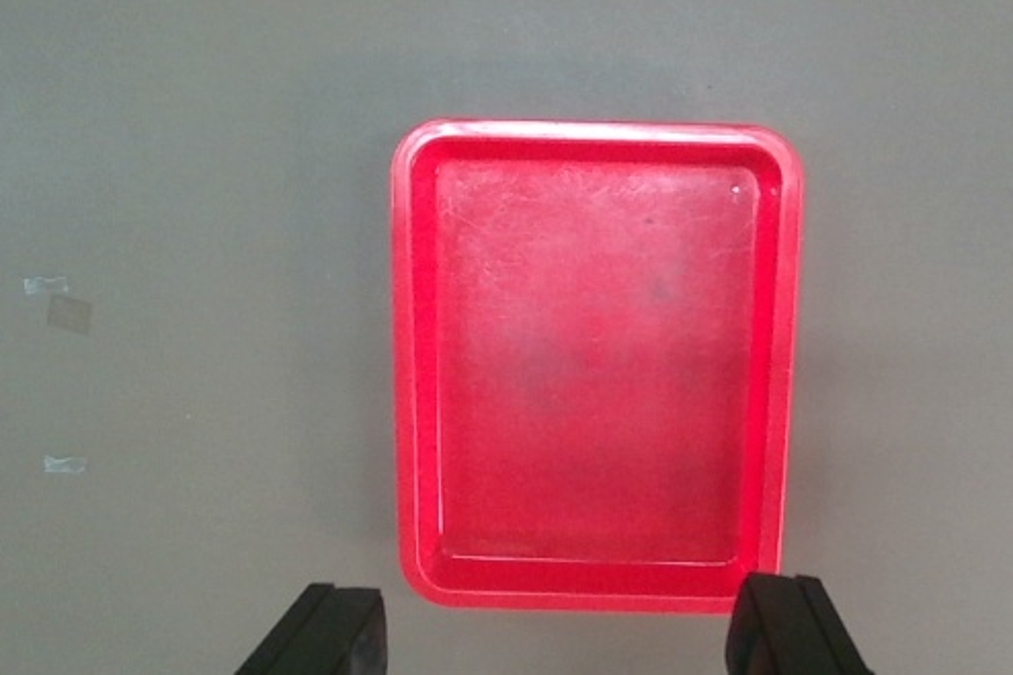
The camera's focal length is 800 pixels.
The width across the red tray located at 593,278 works out to 264 millimeters.
The red tray located at 593,278 has a depth from the camera of 545 millimeters.
